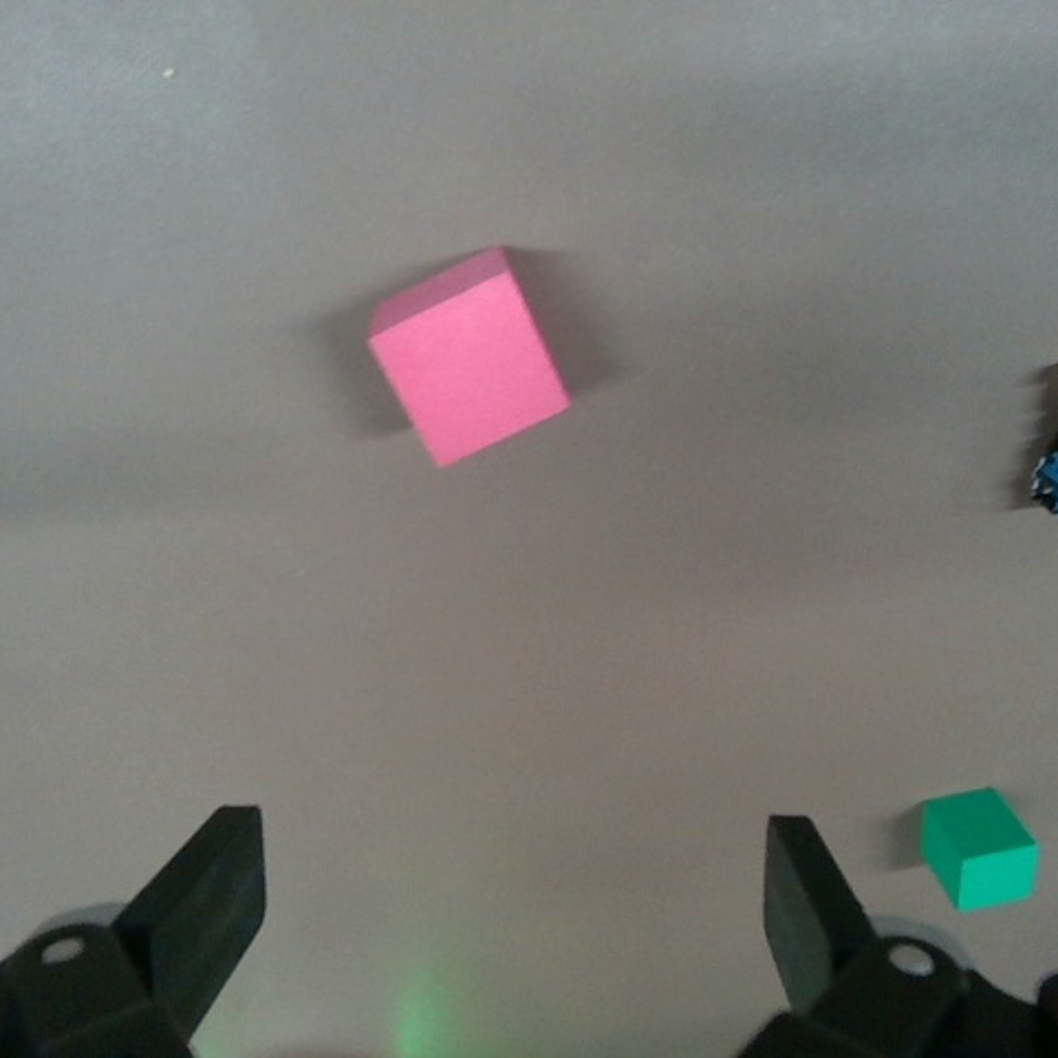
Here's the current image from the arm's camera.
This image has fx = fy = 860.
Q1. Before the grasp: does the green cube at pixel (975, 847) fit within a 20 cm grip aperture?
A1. yes

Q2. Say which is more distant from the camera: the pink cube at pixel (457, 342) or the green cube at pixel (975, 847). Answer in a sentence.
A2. Checking the pink cube at pixel (457, 342) against the green cube at pixel (975, 847), the farther from the camera turns out to be the green cube.

